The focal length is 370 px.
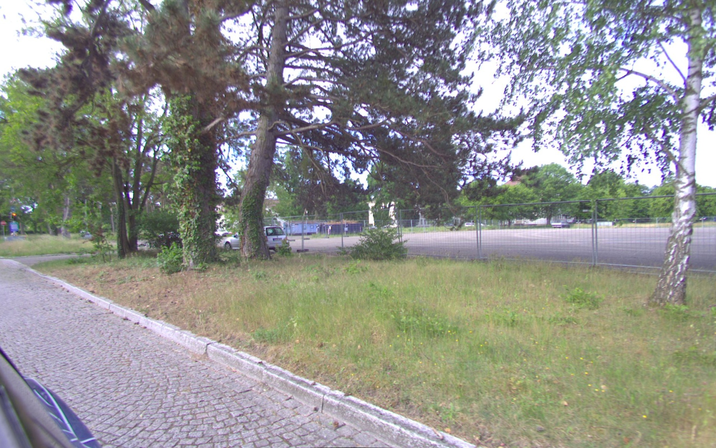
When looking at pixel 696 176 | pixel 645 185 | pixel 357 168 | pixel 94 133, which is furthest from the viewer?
pixel 357 168

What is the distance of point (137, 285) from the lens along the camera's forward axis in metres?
8.91

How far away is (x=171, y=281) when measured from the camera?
8.35m

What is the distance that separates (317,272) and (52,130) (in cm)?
760

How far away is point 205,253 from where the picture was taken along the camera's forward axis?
970cm

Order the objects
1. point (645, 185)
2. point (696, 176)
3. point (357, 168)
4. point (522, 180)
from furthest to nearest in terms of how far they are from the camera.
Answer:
1. point (357, 168)
2. point (522, 180)
3. point (645, 185)
4. point (696, 176)

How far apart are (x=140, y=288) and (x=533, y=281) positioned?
8341 millimetres

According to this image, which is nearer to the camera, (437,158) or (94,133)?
(437,158)

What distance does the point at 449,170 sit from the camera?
10699mm

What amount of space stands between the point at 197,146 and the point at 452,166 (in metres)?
6.76

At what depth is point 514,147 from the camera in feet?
28.5

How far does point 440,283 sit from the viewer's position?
742cm

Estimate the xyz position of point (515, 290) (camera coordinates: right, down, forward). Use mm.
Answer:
(3016, 1207, 6866)

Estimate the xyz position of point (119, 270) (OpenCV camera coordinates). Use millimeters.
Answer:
(-7363, 1480, 11751)

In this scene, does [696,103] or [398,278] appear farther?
[398,278]

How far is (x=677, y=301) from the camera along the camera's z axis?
4938mm

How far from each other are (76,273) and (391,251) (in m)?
10.4

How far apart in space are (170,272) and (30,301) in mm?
2895

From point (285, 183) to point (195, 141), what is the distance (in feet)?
31.2

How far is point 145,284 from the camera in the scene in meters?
8.84

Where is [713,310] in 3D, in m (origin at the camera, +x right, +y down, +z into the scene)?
(4.53, 1.08, 4.67)

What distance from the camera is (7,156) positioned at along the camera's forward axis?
1519 cm

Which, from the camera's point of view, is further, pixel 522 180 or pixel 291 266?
pixel 291 266
